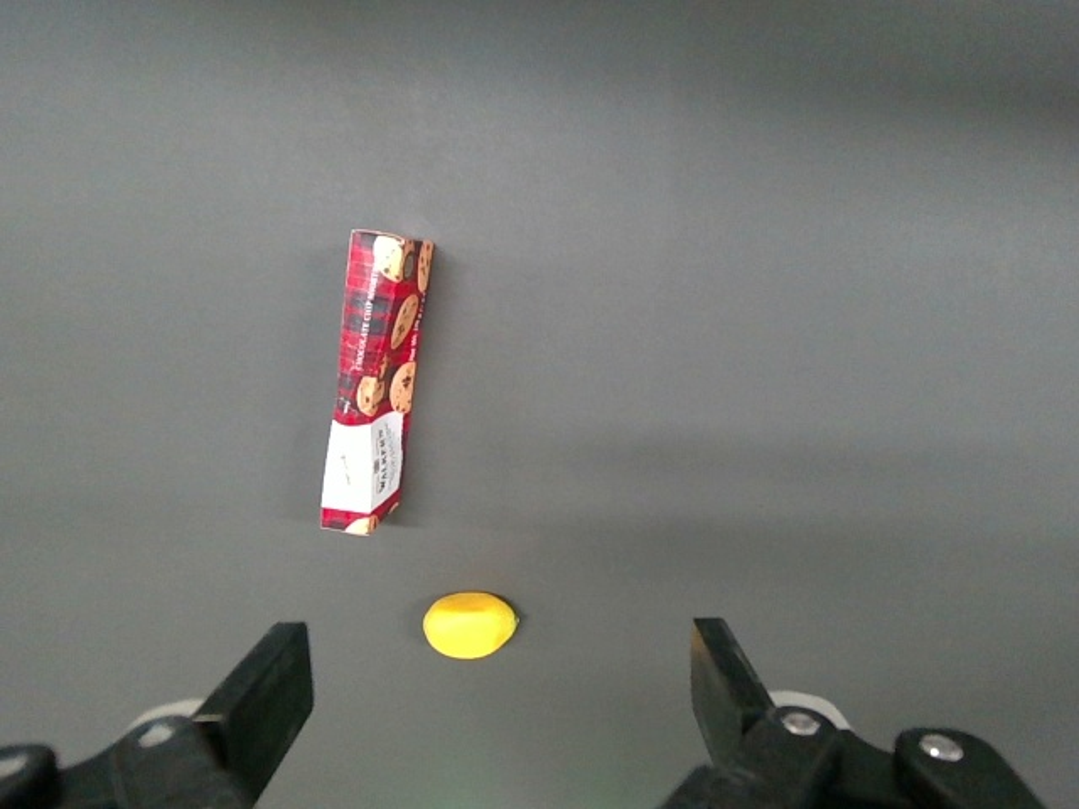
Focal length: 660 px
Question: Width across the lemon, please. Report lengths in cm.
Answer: approximately 6 cm

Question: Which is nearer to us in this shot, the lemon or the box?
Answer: the box

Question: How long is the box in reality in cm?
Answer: approximately 23 cm

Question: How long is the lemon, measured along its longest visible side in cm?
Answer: approximately 8 cm

